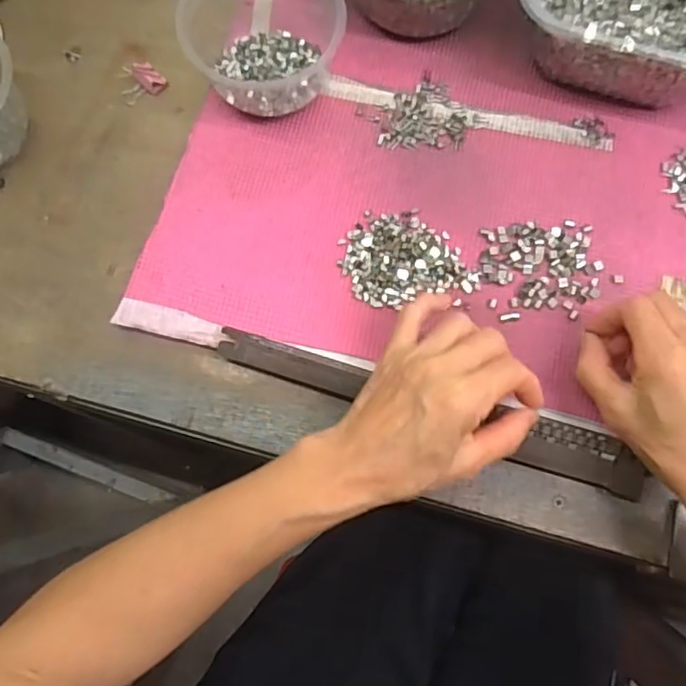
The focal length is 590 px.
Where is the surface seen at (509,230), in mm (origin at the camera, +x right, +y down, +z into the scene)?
(122, -82, 428)

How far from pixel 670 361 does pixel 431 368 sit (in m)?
0.13

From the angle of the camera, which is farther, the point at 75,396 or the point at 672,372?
the point at 75,396

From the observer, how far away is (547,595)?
50.7 centimetres

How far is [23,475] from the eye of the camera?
3.608 feet

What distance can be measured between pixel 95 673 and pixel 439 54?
48.1cm

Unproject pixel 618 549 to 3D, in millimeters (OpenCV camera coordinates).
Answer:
(181, 135, 378)

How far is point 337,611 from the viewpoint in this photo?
49.4 centimetres

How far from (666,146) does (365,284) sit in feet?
0.85

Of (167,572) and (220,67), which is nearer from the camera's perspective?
(167,572)

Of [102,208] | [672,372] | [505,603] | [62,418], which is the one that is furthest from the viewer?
[62,418]

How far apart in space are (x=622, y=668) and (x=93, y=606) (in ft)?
2.58

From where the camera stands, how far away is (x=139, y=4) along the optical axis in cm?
51.2

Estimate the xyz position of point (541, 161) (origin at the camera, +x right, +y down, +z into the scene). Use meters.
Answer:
(0.152, -0.138, 0.448)

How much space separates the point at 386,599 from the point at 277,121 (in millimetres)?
392

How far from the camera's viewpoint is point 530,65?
467 mm

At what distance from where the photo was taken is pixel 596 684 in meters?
0.48

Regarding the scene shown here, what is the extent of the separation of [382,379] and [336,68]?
27.5 cm

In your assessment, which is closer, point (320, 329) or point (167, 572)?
point (167, 572)

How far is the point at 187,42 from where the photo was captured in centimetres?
41.8

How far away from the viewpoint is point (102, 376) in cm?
42.4

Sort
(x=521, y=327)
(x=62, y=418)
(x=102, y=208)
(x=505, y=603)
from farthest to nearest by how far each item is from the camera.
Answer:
(x=62, y=418) → (x=505, y=603) → (x=102, y=208) → (x=521, y=327)

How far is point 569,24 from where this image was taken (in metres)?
0.40
